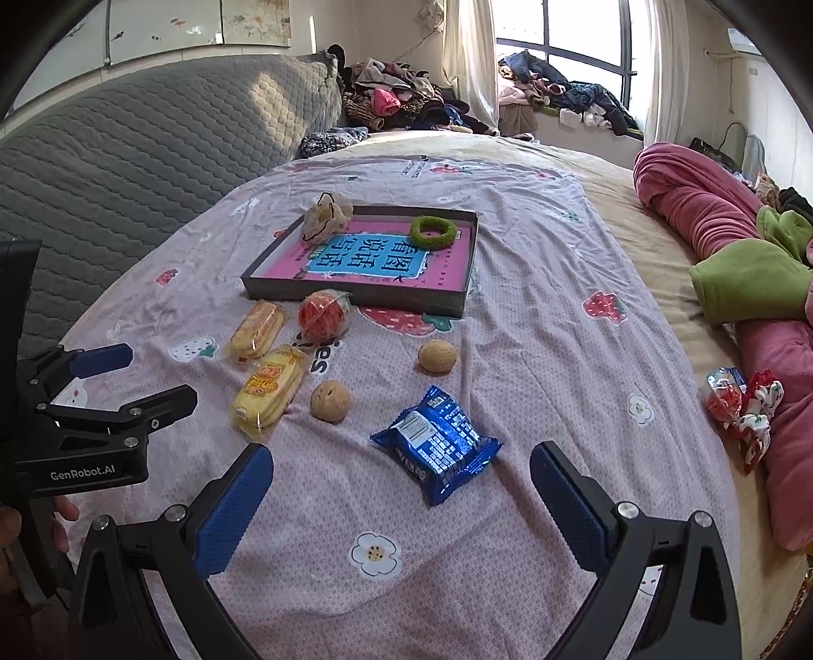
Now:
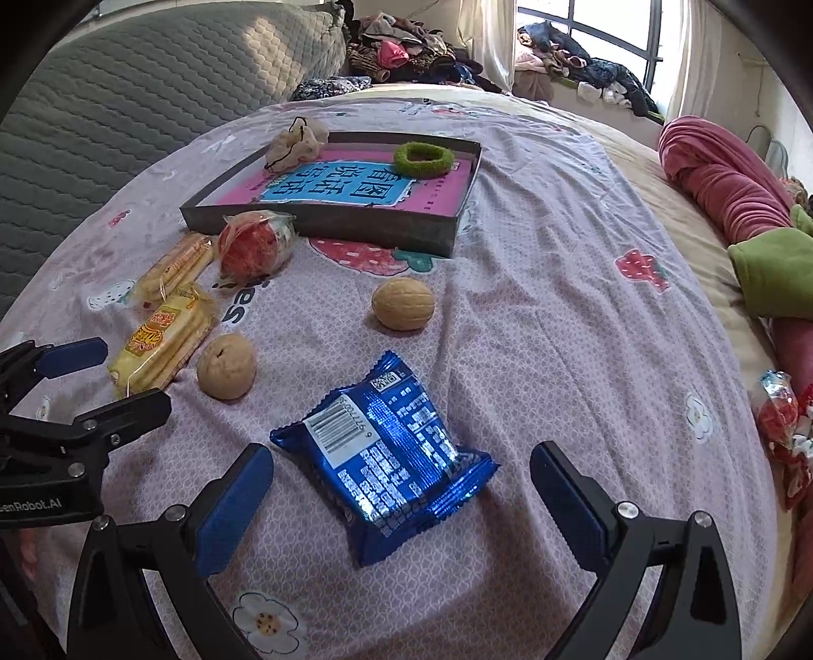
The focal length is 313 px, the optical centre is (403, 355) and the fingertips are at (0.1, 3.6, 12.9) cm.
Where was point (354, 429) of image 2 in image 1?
[423, 427]
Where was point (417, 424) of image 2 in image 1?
[456, 423]
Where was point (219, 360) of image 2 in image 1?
[330, 397]
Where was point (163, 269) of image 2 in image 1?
[252, 332]
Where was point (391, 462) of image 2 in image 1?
[444, 443]
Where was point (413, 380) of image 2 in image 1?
[450, 400]
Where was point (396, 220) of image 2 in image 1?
[422, 293]
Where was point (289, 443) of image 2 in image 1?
[385, 441]
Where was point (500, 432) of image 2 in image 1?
[501, 426]
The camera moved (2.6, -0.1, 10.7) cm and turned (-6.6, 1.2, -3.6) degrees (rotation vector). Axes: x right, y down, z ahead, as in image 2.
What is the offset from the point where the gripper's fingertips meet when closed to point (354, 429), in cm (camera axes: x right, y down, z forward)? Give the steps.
Match in image 1: (423, 427)
Lens distortion: small
Without the rotation = (423, 427) rotated by (6.6, -1.2, 3.6) degrees = (413, 391)
Parallax in x = 413 - 354 = 59 px
Pixels from centre = 413 - 403 = 10 px
Depth = (focal length × move right - pixels from centre × move ahead) / parallax = (313 × 2.6 - 10 × 10.7) / 59 = (813.8 - 107) / 59 = 706.8 / 59 = 12.0 cm
Right of the camera = (x - centre x) × depth / focal length = (354 - 403) × 12.0 / 313 = -1.9 cm
Down from the camera = (y - centre y) × depth / focal length = (429 - 355) × 12.0 / 313 = 2.8 cm
From the fingertips = (right, down, depth) - fingertips = (-1.9, 2.8, 12.0) - (0.1, 3.6, 12.9) = (-2.0, -0.8, -0.9) cm
If I closed now, would that point be between the fingertips? maybe
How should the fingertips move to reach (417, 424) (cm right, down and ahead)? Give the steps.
Match in image 1: (456, 423)
Lens distortion: small
Without the rotation = (456, 423) rotated by (6.6, -1.2, 3.6) degrees = (445, 389)
Parallax in y = 389 - 424 = -35 px
Pixels from centre = 389 - 355 = 34 px
Depth = (focal length × move down - pixels from centre × move ahead) / parallax = (313 × (-0.1) - 34 × 10.7) / (-35) = (-31.3 - 363.8) / (-35) = -395.1 / (-35) = 11.3 cm
Right of the camera = (x - centre x) × depth / focal length = (417 - 403) × 11.3 / 313 = 0.5 cm
Down from the camera = (y - centre y) × depth / focal length = (424 - 355) × 11.3 / 313 = 2.5 cm
From the fingertips = (right, down, depth) - fingertips = (0.5, 2.5, 11.3) - (0.1, 3.6, 12.9) = (0.4, -1.1, -1.6) cm
If I closed now, would that point be between the fingertips? maybe
